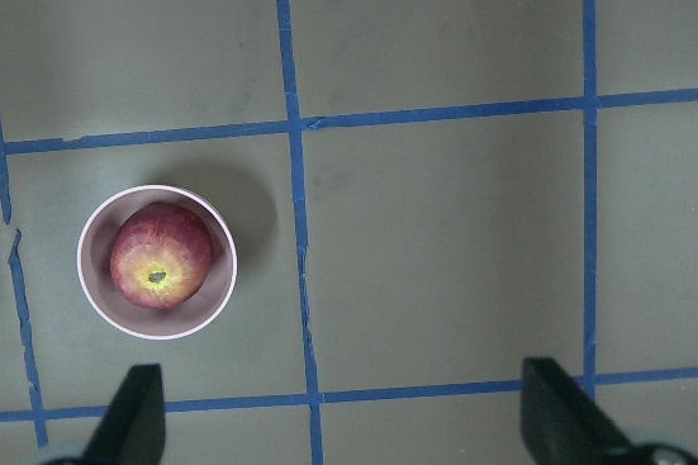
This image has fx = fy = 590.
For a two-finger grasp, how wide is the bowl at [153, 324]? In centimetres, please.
about 12.0 cm

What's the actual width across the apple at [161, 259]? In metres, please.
about 0.074 m

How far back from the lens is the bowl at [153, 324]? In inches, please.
about 18.1 in

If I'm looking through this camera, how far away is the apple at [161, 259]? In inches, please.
about 16.9 in

